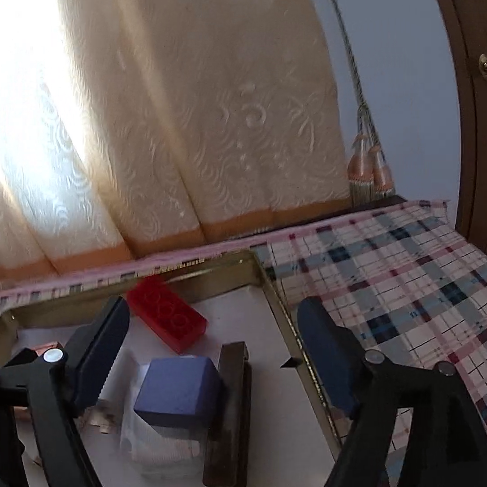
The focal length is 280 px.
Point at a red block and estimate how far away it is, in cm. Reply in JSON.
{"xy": [166, 316], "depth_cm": 20.2}
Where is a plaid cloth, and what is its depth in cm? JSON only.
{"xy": [432, 298], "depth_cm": 17.4}
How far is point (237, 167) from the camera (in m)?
0.314
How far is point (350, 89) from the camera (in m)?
0.319
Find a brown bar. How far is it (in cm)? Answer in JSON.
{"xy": [231, 406], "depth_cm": 12.6}
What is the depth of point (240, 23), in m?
0.231
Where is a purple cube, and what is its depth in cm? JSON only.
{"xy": [180, 388], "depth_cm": 12.6}
